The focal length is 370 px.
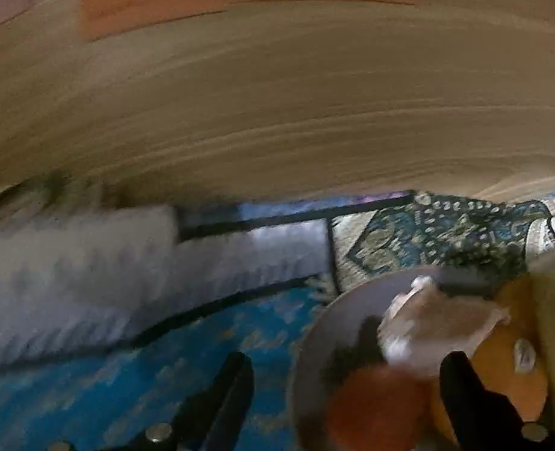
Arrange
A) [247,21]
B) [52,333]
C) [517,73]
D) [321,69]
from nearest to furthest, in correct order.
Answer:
[52,333], [247,21], [321,69], [517,73]

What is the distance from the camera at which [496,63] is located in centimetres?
23.1

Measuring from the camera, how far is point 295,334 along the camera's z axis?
0.246m

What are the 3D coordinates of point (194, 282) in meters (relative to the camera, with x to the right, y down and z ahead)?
(-0.048, 0.032, 0.208)

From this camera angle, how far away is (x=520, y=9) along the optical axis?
205 mm

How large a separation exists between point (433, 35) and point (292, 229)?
0.555 ft

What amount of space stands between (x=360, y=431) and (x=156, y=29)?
0.234 metres

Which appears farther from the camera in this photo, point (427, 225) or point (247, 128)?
point (427, 225)

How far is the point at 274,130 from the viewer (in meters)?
0.238

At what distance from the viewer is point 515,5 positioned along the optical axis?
7.97 inches

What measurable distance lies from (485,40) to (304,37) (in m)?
0.138

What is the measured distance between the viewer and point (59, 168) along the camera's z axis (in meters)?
0.214

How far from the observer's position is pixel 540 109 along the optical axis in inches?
10.32

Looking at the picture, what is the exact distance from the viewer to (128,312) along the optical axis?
0.161 meters

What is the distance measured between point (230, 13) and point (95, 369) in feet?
0.649

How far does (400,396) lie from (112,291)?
0.139 metres

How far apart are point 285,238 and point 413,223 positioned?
0.110m

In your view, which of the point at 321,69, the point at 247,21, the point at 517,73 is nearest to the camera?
the point at 247,21

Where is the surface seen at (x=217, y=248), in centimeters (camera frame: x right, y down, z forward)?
(-3.8, 1.4, 22.7)

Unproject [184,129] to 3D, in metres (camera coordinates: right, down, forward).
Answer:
(-0.060, -0.060, 0.224)

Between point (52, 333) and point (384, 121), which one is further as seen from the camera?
point (384, 121)

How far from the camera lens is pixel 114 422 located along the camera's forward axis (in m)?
0.173

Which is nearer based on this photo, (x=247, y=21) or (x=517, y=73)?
(x=247, y=21)
